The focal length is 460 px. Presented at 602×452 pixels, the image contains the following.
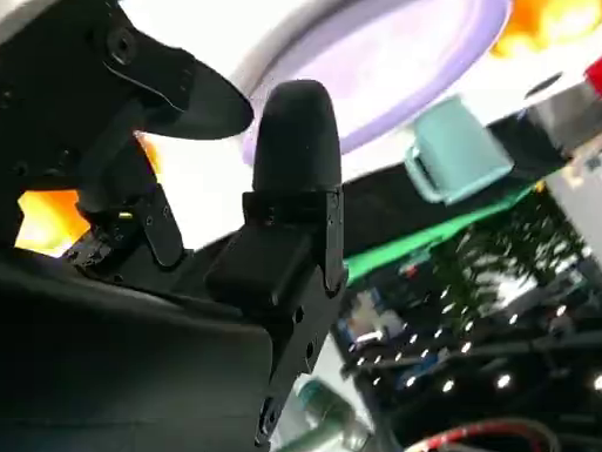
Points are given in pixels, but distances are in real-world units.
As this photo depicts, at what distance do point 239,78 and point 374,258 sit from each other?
2.640 ft

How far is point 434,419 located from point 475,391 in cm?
44.7

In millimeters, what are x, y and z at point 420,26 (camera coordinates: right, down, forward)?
(77, -130, 299)

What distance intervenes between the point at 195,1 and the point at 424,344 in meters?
4.14

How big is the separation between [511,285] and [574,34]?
149.09 inches

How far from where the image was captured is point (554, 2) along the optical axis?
1.039 ft

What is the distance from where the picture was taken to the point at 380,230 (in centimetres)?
95.9

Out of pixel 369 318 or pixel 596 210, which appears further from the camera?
pixel 369 318

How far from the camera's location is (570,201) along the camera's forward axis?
8.419 ft

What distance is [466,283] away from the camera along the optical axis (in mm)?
3891

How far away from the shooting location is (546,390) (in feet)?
11.52

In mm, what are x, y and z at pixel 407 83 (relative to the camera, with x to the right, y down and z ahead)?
(86, -115, 374)

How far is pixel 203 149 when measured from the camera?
317 mm

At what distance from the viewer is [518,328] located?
3662mm

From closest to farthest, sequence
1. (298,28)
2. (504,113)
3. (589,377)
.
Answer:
(298,28) → (504,113) → (589,377)

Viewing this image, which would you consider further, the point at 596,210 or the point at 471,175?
the point at 596,210

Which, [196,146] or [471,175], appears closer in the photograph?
[196,146]

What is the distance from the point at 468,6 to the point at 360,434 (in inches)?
57.12

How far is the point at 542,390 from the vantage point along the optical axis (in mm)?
3520

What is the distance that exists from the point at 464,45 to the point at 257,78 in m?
0.17

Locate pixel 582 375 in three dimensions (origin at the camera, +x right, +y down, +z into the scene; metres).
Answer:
(2.003, 1.065, 3.373)

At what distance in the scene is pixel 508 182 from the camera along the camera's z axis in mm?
1077

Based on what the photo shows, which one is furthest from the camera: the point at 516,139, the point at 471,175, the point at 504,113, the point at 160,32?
the point at 516,139
